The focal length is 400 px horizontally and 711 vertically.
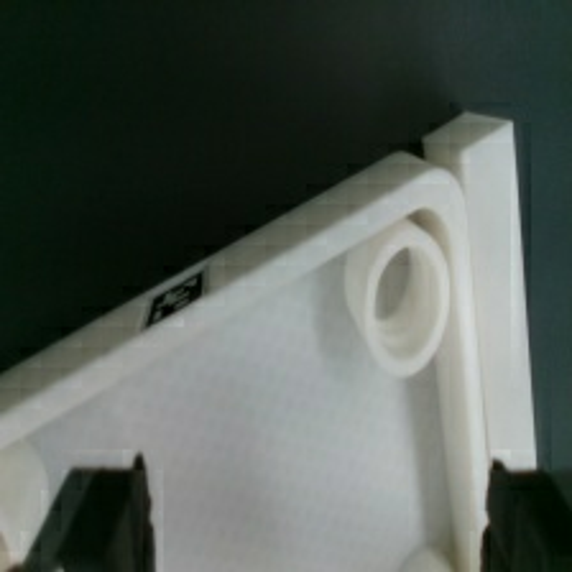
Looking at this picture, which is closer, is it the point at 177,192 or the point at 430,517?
the point at 177,192

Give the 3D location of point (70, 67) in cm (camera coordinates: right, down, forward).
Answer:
(-7.9, -4.3, 14.6)

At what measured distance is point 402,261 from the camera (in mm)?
173

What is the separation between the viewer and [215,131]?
15.7 cm

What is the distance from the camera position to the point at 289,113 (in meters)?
0.161

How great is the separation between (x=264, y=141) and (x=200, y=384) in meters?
0.063

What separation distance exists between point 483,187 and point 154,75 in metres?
0.124

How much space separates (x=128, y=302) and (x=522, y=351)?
0.522 ft

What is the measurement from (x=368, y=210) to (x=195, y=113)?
6.9cm

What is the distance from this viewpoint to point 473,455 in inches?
6.60

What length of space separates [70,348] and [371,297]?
113 millimetres

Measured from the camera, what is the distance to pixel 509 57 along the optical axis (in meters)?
0.172

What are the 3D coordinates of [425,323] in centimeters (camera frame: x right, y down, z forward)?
(5.4, 0.9, 16.0)

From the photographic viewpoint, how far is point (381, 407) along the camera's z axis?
7.36 inches

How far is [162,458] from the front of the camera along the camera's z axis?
174 mm

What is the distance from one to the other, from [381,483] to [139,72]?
14.7cm

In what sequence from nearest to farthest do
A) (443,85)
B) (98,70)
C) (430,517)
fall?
(98,70), (443,85), (430,517)

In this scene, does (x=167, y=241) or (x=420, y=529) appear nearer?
(x=167, y=241)

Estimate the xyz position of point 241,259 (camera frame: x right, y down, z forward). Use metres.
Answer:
(-0.018, -0.005, 0.152)

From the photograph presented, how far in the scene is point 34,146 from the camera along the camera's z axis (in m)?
0.148

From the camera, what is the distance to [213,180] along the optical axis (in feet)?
0.525

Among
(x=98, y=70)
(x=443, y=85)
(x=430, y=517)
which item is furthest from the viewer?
(x=430, y=517)

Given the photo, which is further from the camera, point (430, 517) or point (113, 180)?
point (430, 517)
